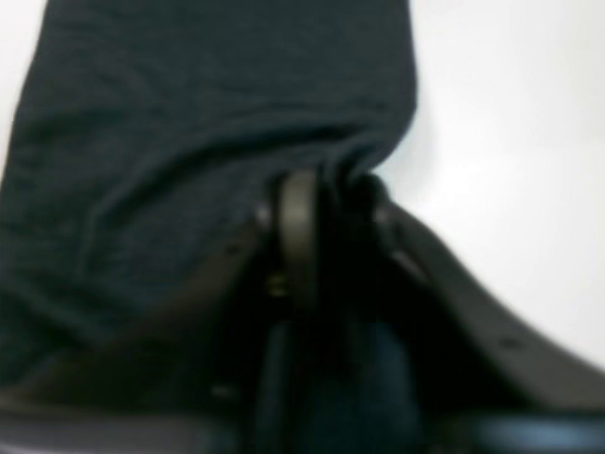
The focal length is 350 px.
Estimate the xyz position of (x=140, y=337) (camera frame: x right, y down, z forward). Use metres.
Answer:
(-0.027, 0.019, 0.061)

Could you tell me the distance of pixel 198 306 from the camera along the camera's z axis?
68 millimetres

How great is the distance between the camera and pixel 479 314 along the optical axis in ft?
0.198

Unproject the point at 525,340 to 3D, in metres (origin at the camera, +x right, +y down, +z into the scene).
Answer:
(0.037, 0.019, 0.054)

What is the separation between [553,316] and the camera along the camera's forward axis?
3.84 inches

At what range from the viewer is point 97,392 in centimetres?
5.0

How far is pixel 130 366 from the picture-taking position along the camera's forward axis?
0.055m

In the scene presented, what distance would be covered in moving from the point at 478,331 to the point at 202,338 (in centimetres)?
4.7

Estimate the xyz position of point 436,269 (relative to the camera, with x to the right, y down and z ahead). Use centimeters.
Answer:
(2.9, 0.9, 7.2)

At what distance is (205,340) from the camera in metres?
0.060

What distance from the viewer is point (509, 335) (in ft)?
0.183

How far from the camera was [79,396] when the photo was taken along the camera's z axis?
50 millimetres

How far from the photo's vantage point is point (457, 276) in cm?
7.0
